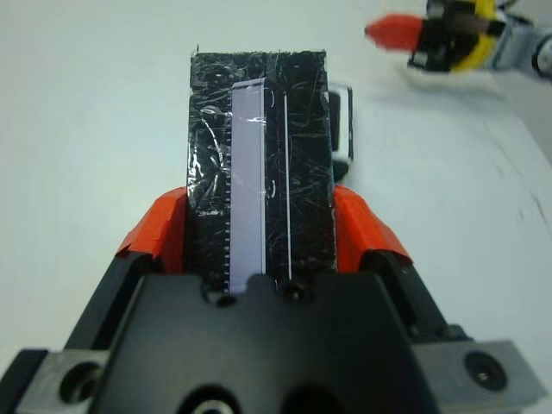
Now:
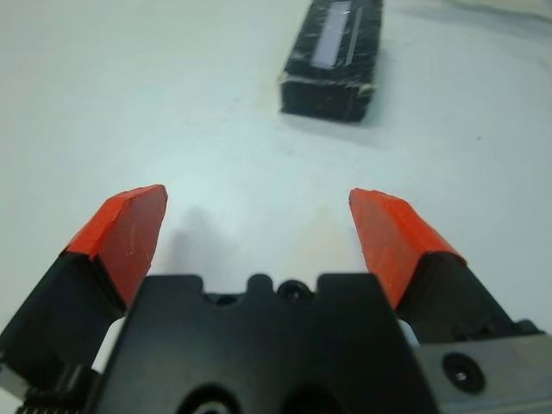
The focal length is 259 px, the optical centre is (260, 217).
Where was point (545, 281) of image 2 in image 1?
[510, 321]
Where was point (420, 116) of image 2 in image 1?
[392, 176]
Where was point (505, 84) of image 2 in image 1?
[457, 146]
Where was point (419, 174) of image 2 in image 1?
[398, 228]
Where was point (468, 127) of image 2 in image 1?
[431, 185]
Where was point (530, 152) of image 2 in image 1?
[483, 206]
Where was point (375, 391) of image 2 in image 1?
on the gripper
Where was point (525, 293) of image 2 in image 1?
[496, 333]
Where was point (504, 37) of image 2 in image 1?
[452, 103]
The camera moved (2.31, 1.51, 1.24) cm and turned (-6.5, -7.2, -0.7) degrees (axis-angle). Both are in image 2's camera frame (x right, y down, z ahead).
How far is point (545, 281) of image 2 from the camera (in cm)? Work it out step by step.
In image 1: (510, 321)
Lens distortion: too large to triangulate
Depth ≈ 11.9 cm
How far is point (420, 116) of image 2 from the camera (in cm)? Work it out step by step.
In image 1: (392, 176)
Lens distortion: small
Corrected for the turn = (392, 176) rotated by (6.5, 7.2, 0.7) degrees = (441, 143)
Shift in y = 143 - 116 = 27 px
Pixels from centre = 143 - 217 = -74 px
Depth = (focal length × move down - pixels from centre × move ahead) / shift = (259 × 1.51 - (-74) × 1.24) / 27 = (391.09 - (-91.76)) / 27 = 482.85 / 27 = 17.9 cm
